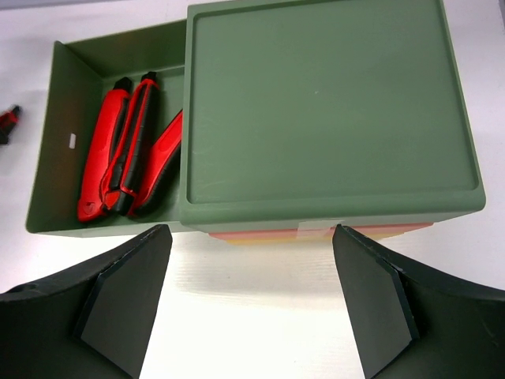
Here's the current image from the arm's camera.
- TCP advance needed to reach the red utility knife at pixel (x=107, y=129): 6.4 in.
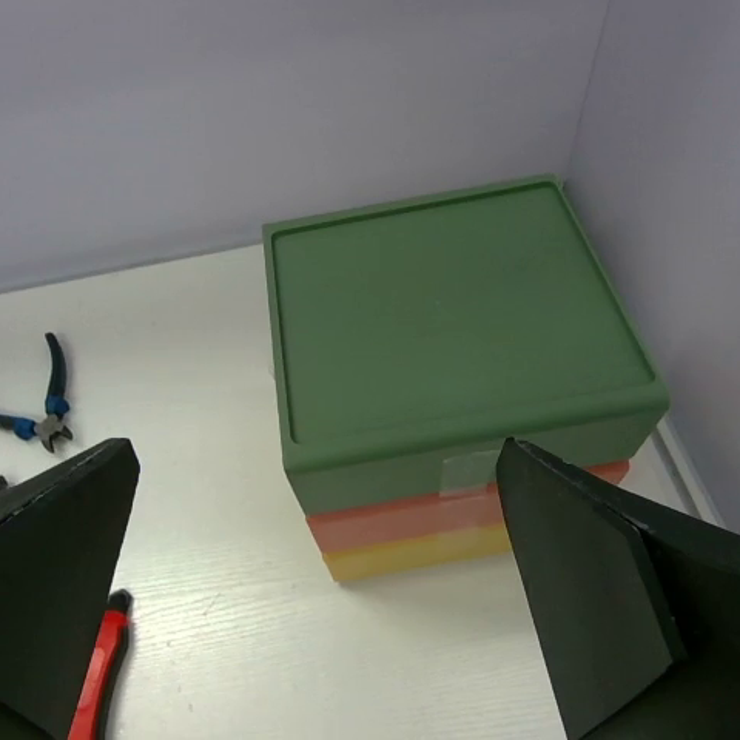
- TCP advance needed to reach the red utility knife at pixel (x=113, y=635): 2.7 in.
